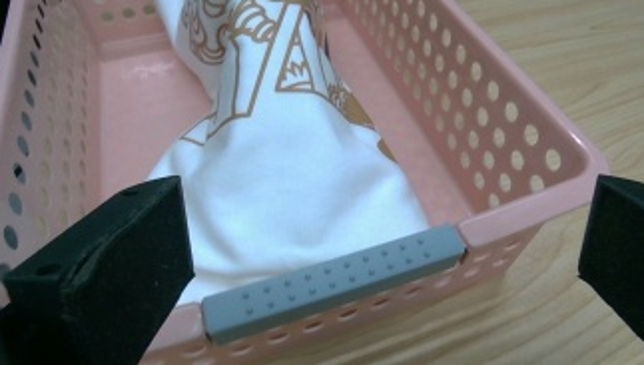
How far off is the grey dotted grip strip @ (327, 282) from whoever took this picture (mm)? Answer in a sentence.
The depth of the grey dotted grip strip @ (327, 282) is 123 mm.

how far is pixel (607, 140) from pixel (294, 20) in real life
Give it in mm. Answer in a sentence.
The segment joining pixel (294, 20) and pixel (607, 140) has a length of 214 mm.

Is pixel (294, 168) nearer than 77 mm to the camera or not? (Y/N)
N.

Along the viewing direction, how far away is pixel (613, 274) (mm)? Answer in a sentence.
From the look of it, pixel (613, 274) is 80 mm from the camera.

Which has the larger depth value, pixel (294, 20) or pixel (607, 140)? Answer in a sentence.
Between pixel (294, 20) and pixel (607, 140), the object deeper in the scene is pixel (607, 140).

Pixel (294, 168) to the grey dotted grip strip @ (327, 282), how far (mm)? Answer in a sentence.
The 3D distance between pixel (294, 168) and the grey dotted grip strip @ (327, 282) comes to 69 mm.

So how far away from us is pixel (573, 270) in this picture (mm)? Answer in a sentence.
In camera coordinates, pixel (573, 270) has a depth of 212 mm.

